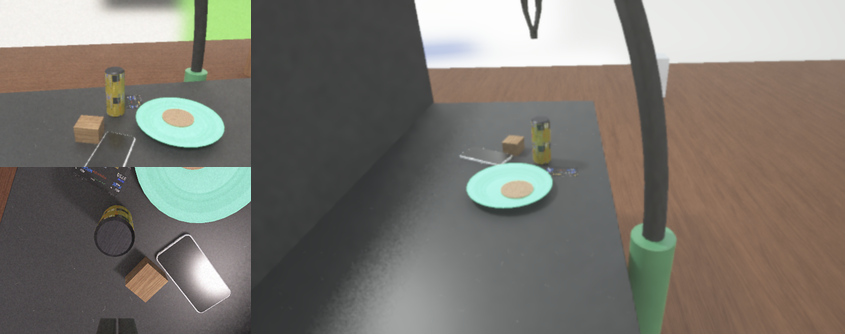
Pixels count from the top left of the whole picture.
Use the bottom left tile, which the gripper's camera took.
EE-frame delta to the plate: Right 15.5 centimetres; up 5.5 centimetres; forward 34.2 centimetres.
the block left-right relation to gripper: Right.
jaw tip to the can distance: 21.6 centimetres.
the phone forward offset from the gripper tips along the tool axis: 33.6 centimetres.
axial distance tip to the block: 30.6 centimetres.
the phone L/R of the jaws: Right.
